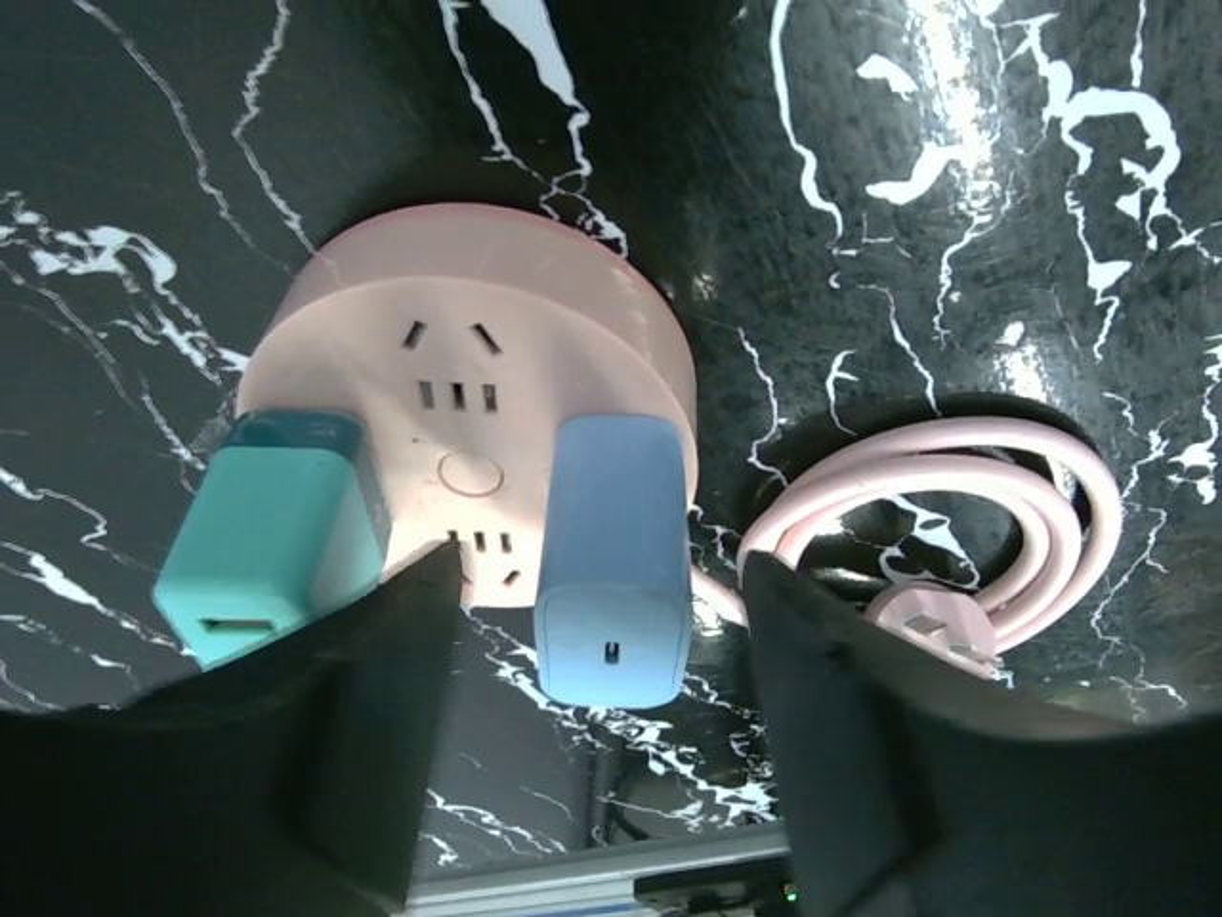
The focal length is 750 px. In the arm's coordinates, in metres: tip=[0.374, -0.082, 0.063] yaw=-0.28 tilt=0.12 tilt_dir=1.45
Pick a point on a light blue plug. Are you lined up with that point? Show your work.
Light blue plug: at (613, 610)
Spot straight below the gripper: (604, 562)
Error right in the image ≈ 0.002 m
Error up in the image ≈ 0.011 m (as if seen from straight overhead; perspective puts the point's pixel below the landing spot)
Image right, in the arm's axes = (cos(yaw), sin(yaw)) = (cos(-0.28), sin(-0.28)) = (0.961, -0.276)
Image up, in the arm's axes = (-sin(yaw), cos(yaw)) = (0.276, 0.961)
Move = error right × image right + error up × image up = 0.002 × (0.961, -0.276) + 0.011 × (0.276, 0.961) = (0.005, 0.010) m
Goal = tip + move = (0.374, -0.082) + (0.005, 0.010) = (0.379, -0.072) m
Length of the move = √(0.005² + 0.010²) = 0.011 m
Lined up (within 0.02 m)? 0.011 < 0.02, so yes
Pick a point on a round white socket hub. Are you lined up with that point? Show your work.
Round white socket hub: at (461, 325)
Spot straight below the gripper: (604, 562)
Error right in the image ≈ -0.028 m
Error up in the image ≈ 0.042 m
Image right, in the arm's axes = (cos(yaw), sin(yaw)) = (cos(-0.28), sin(-0.28)) = (0.961, -0.276)
Image up, in the arm's axes = (-sin(yaw), cos(yaw)) = (0.276, 0.961)
Move = error right × image right + error up × image up = -0.028 × (0.961, -0.276) + 0.042 × (0.276, 0.961) = (-0.015, 0.048) m
Goal = tip + move = (0.374, -0.082) + (-0.015, 0.048) = (0.359, -0.034) m
Length of the move = √((-0.015)² + 0.048²) = 0.050 m
Lined up (within 0.02 m)? 0.050 ≥ 0.02, so no
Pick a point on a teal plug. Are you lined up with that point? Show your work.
Teal plug: at (281, 539)
Spot straight below the gripper: (604, 562)
Error right in the image ≈ -0.055 m
Error up in the image ≈ 0.020 m
Image right, in the arm's axes = (cos(yaw), sin(yaw)) = (cos(-0.28), sin(-0.28)) = (0.961, -0.276)
Image up, in the arm's axes = (-sin(yaw), cos(yaw)) = (0.276, 0.961)
Move = error right × image right + error up × image up = -0.055 × (0.961, -0.276) + 0.020 × (0.276, 0.961) = (-0.047, 0.034) m
Goal = tip + move = (0.374, -0.082) + (-0.047, 0.034) = (0.327, -0.048) m
Length of the move = √((-0.047)² + 0.034²) = 0.058 m
Lined up (within 0.02 m)? 0.058 ≥ 0.02, so no
